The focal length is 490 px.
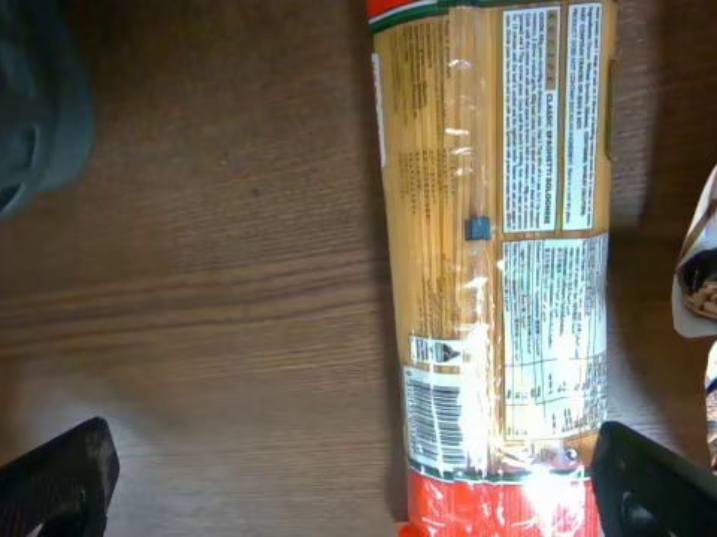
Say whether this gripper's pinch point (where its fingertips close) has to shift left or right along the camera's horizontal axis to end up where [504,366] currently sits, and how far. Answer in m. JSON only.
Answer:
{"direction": "right", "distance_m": 0.056}

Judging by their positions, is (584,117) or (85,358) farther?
(85,358)

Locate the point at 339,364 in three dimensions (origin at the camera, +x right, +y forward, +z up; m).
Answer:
(-0.009, 0.238, -0.047)

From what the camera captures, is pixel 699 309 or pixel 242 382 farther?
pixel 242 382

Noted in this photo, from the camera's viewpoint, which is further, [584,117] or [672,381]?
[672,381]

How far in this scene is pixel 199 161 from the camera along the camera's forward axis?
0.748 feet

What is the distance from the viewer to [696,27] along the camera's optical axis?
177 millimetres

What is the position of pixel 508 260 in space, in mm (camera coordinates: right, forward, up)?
(55, 177, 3)

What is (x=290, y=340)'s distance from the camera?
0.787ft

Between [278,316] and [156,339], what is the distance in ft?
0.236

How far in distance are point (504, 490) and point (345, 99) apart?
176 millimetres

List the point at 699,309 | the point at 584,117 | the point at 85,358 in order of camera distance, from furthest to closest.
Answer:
1. the point at 85,358
2. the point at 699,309
3. the point at 584,117

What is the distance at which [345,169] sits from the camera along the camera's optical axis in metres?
0.215

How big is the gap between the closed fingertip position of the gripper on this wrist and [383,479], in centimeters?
17.1

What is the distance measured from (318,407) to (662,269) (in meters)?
0.168

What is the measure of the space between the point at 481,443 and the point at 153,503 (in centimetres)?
20.4

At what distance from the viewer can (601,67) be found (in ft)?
0.530

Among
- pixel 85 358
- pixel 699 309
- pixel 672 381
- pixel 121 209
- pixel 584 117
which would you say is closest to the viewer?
pixel 584 117

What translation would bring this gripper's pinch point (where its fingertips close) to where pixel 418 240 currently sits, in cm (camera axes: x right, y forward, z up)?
(2.4, 9.0, 4.5)

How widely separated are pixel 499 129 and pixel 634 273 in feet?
0.294

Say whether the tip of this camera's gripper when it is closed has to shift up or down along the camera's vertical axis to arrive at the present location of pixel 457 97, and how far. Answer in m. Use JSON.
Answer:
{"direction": "up", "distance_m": 0.094}

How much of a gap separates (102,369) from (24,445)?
3.38 inches

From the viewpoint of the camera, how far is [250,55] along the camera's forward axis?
0.212 meters

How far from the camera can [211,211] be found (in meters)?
0.232

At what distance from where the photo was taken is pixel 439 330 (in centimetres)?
18.8

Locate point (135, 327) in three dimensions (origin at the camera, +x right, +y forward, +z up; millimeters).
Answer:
(-119, 257, -31)

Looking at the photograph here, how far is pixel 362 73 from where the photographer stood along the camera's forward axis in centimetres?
20.4
